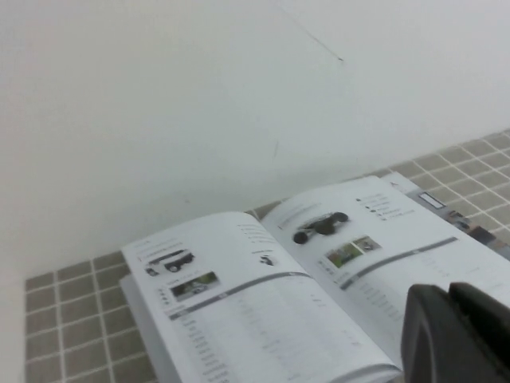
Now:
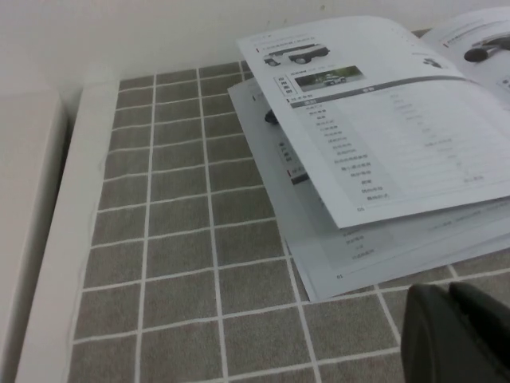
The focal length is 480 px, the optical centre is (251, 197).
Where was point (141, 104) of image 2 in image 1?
[47, 306]
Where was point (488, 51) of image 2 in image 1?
[308, 234]
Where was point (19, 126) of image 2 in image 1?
out of view
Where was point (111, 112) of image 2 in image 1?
[22, 318]
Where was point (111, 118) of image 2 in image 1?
[22, 324]
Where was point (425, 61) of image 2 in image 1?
[261, 260]
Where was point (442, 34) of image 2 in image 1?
[277, 217]
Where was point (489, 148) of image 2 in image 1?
[305, 335]
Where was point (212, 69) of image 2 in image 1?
[105, 261]
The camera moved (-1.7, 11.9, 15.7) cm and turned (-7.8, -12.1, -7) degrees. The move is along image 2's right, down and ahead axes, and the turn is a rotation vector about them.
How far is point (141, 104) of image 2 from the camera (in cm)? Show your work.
Same point in image 1: (47, 306)
Lens distortion: small
Without the rotation = (47, 306) rotated by (7.8, 12.1, 7) degrees = (154, 217)
Parallax in y = 217 − 104 = 113 px
Pixels from centre = 217 − 197 = 20 px
Depth = (focal length × move down − pixels from centre × move ahead) / parallax = (480 × 11.9 − 20 × 15.7) / 113 = (5712 − 314) / 113 = 5398 / 113 = 47.8 cm
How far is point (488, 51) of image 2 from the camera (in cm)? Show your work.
Same point in image 1: (308, 234)
Lens distortion: small
Without the rotation = (308, 234) rotated by (7.8, 12.1, 7) degrees = (414, 182)
Parallax in y = 182 − 51 = 131 px
Pixels from centre = 182 − 197 = -15 px
Depth = (focal length × move down − pixels from centre × move ahead) / parallax = (480 × 11.9 − (-15) × 15.7) / 131 = (5712 − (-235.5)) / 131 = 5947.5 / 131 = 45.4 cm
